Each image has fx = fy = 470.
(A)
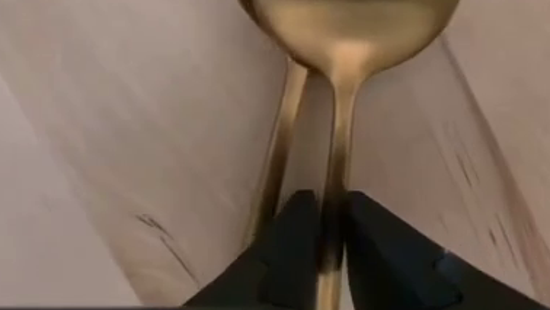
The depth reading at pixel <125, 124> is 10.6 centimetres.
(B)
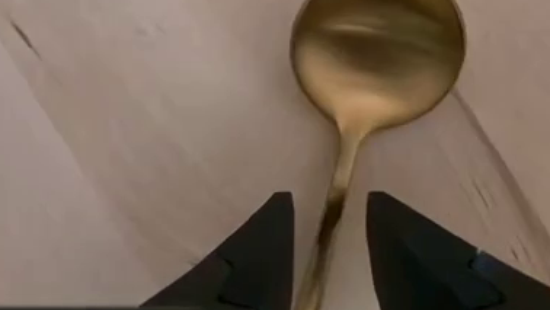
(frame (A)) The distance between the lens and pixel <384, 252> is 7.8 centimetres.
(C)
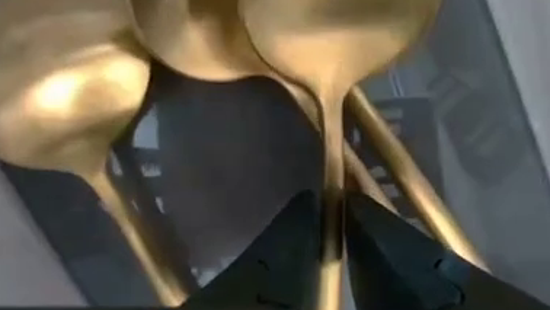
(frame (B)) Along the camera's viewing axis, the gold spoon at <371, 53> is 10.1 centimetres out.
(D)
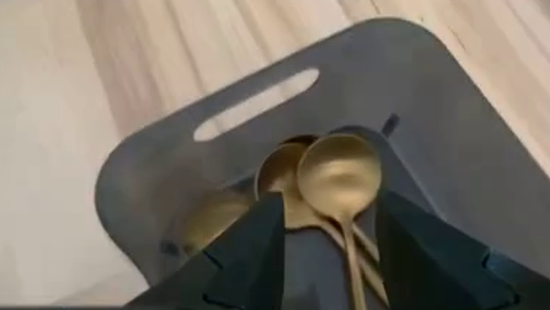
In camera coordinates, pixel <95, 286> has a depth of 23.4 centimetres.
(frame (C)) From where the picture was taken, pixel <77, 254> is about 12.2 centimetres away.
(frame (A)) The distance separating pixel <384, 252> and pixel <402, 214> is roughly 3.1 centimetres.
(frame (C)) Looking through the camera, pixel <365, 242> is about 8.8 centimetres away.
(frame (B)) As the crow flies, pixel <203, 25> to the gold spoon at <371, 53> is 4.4 centimetres.
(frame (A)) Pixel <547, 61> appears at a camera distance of 9.8 centimetres.
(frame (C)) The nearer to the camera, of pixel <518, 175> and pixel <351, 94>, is pixel <351, 94>.
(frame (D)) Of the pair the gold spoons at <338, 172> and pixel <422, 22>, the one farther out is pixel <422, 22>.
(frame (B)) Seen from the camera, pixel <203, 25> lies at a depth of 11.8 centimetres.
